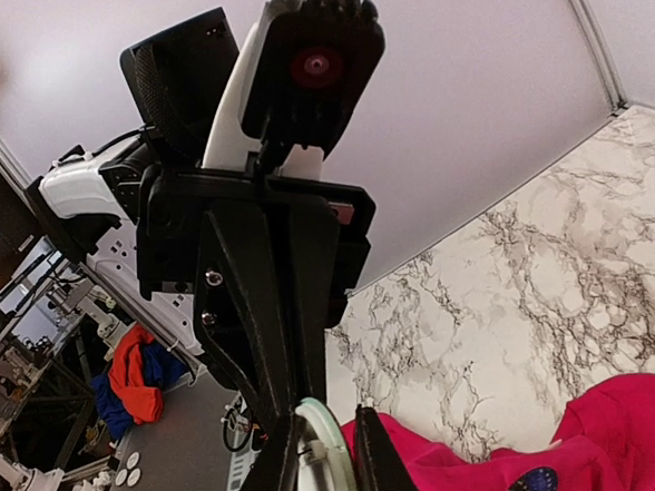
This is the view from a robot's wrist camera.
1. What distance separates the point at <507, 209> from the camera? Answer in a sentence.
In camera coordinates, the point at <507, 209> has a depth of 543 mm.
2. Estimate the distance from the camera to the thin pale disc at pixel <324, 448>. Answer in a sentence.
The thin pale disc at pixel <324, 448> lies at roughly 83 mm from the camera.
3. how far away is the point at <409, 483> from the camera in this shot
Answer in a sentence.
The distance from the camera to the point at <409, 483> is 62 mm.
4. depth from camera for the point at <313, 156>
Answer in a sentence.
From the lens, the point at <313, 156> is about 158 mm away.
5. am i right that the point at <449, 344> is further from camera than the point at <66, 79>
no
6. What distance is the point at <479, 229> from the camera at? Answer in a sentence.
The range from the camera to the point at <479, 229> is 552 mm.
